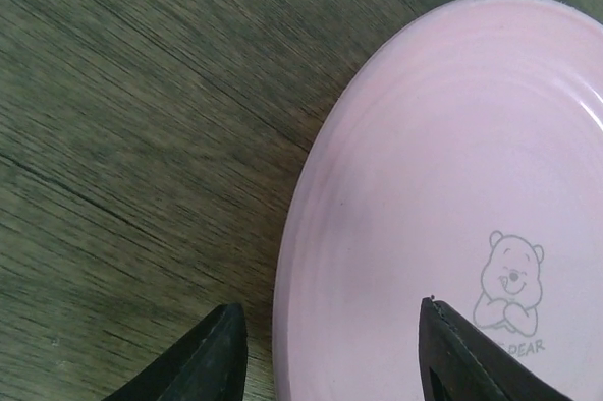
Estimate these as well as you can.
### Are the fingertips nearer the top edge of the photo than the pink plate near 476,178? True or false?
False.

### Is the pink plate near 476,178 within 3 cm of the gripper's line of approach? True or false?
False.

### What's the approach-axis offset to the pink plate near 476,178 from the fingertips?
5.1 cm.

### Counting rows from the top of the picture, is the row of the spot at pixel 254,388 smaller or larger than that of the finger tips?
Larger.

